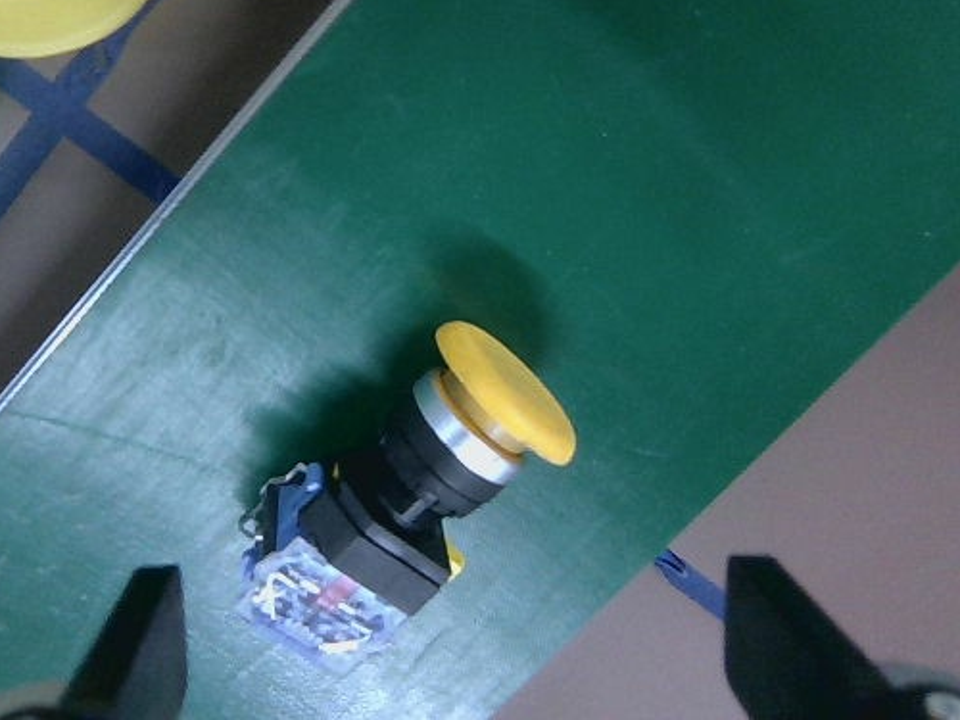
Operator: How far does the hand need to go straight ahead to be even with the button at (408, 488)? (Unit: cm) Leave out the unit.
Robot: 3.4
